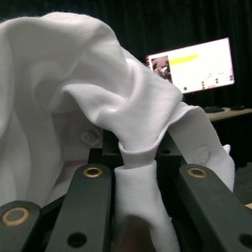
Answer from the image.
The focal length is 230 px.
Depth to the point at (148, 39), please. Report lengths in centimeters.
Estimated at 206.6cm.
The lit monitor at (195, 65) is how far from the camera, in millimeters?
I'd say 1801mm.
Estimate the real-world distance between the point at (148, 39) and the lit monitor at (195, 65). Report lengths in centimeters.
I get 53.0cm.
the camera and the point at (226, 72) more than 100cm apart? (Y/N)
Y.
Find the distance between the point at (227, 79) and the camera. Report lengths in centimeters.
Its depth is about 181.7cm.
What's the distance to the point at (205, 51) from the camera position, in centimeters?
Approximately 177.2cm.
